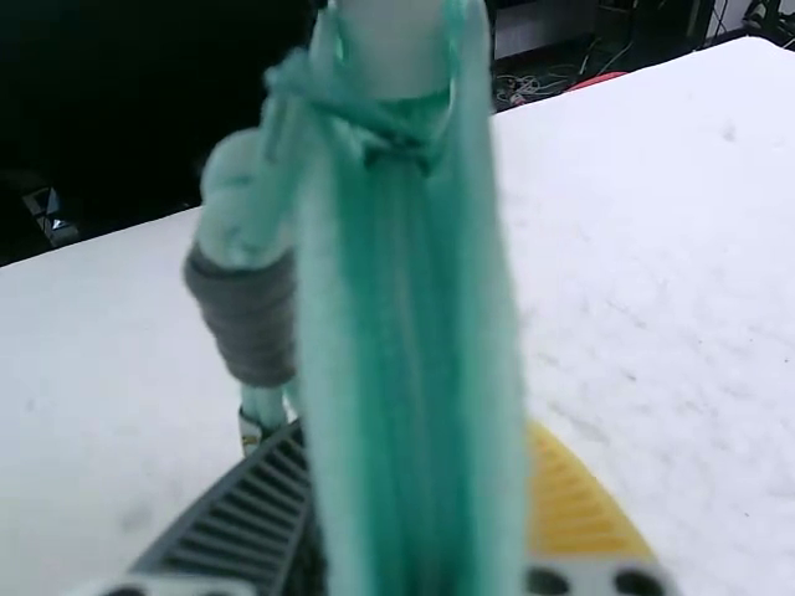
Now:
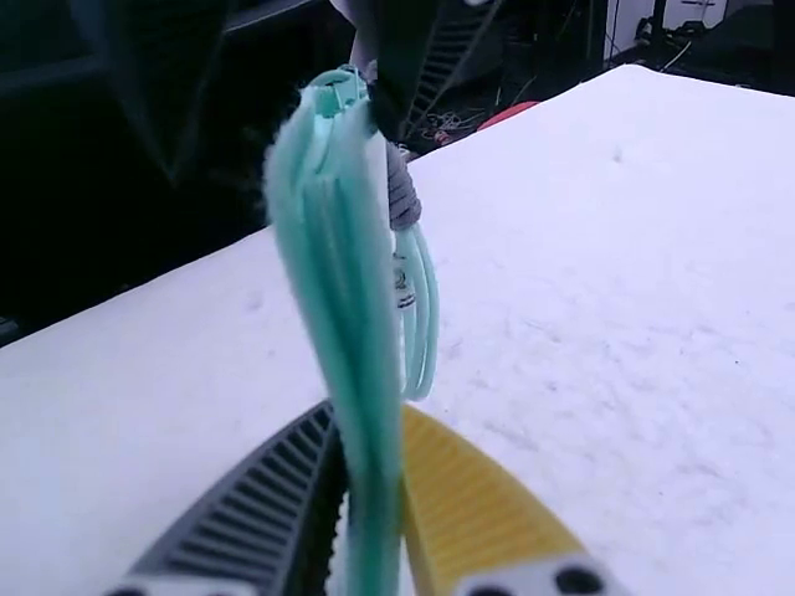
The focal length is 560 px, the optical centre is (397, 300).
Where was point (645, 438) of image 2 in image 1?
[733, 450]
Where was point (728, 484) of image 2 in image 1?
out of view
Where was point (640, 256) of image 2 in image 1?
[746, 247]
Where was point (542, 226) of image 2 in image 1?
[635, 199]
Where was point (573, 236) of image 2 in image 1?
[670, 215]
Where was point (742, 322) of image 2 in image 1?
out of view
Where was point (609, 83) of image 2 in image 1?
[721, 56]
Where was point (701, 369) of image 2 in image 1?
out of view
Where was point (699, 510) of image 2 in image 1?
[788, 539]
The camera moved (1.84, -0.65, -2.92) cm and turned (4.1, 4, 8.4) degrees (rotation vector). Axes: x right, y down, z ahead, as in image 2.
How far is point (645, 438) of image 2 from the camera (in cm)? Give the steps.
Match in image 1: (733, 450)
Lens distortion: small
Without the rotation = (733, 450) rotated by (-4.1, -4, -8.4) degrees = (708, 439)
Shift in x = 708 − 645 = 63 px
Pixels from centre = 708 − 397 = 311 px
Depth = (focal length × move right − pixels from centre × move ahead) / shift = (560 × 1.84 − 311 × (-2.92)) / 63 = (1030.4 − (-908.12)) / 63 = 1938.52 / 63 = 30.8 cm
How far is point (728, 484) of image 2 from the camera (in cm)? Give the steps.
Match in image 1: out of view, so can't triangulate
Depth ≈ 27.6 cm
